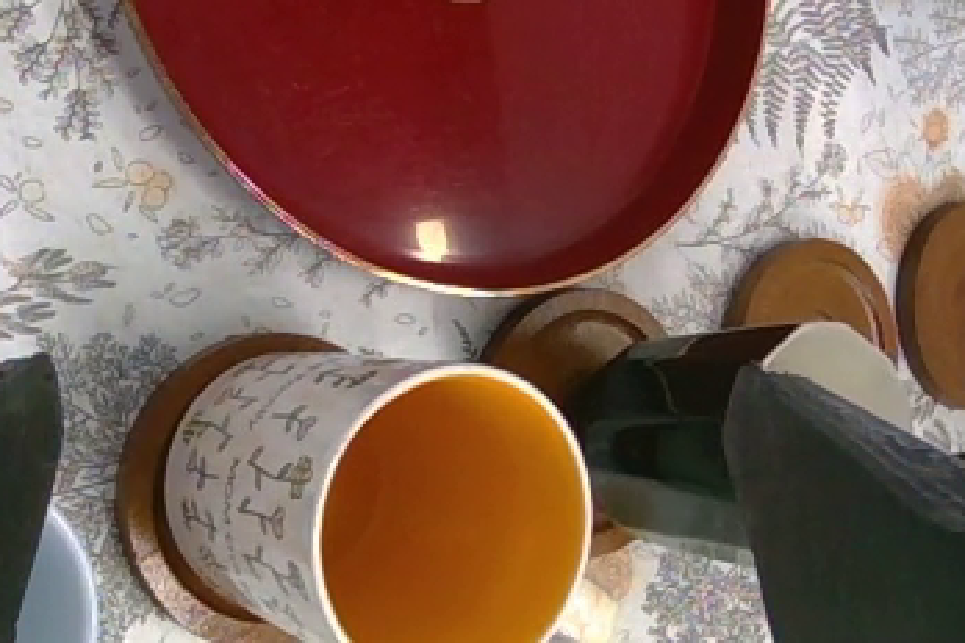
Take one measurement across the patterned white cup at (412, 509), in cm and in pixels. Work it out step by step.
Physical size ~ 13.3 cm
Edge pixels: (197, 398), (573, 593)
Size in the image = sqrt((573 - 197)**2 + (593 - 398)**2) = 424 px
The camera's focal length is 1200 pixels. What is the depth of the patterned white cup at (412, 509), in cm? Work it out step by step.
Distance = focal length * physical size / size in the image = 1200 * 13.3 / 424 = 37.6 cm
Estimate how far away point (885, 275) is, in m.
0.599
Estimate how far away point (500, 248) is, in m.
0.470
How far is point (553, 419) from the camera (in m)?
0.330
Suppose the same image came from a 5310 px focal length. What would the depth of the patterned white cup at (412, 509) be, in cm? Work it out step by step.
Distance = focal length * physical size / size in the image = 5310 * 13.3 / 424 = 166.6 cm
